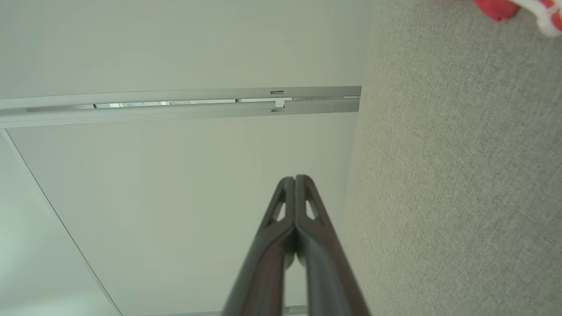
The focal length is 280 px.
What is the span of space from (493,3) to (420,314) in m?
0.246

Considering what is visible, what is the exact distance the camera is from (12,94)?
0.625m

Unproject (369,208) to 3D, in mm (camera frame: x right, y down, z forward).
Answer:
(118, 68, 373)

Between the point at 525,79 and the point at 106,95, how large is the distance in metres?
0.703

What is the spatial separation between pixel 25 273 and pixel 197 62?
38.09 inches

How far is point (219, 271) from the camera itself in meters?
0.920

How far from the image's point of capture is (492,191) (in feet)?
0.532

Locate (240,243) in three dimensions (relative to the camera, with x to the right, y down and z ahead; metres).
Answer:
(-0.122, 0.262, 0.860)

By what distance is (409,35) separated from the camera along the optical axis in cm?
25.6

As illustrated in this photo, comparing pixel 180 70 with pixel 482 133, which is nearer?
pixel 482 133

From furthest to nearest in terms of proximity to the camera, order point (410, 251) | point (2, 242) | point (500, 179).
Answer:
point (2, 242) > point (410, 251) > point (500, 179)

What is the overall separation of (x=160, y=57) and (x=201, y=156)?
0.809 feet

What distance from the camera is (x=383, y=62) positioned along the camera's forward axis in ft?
1.049

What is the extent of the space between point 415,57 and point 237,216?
662 mm

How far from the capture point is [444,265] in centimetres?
21.0

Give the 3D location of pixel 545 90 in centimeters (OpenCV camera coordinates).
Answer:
(12.6, -3.2, 12.8)

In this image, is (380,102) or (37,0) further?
(37,0)

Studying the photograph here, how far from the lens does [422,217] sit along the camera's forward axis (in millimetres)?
238

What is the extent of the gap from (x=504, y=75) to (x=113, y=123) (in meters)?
0.710

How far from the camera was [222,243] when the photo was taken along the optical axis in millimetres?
854

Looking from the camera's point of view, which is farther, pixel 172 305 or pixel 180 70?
pixel 172 305

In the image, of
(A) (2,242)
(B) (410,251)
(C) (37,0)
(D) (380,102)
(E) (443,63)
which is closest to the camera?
(E) (443,63)

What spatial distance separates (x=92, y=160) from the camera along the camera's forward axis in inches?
27.34
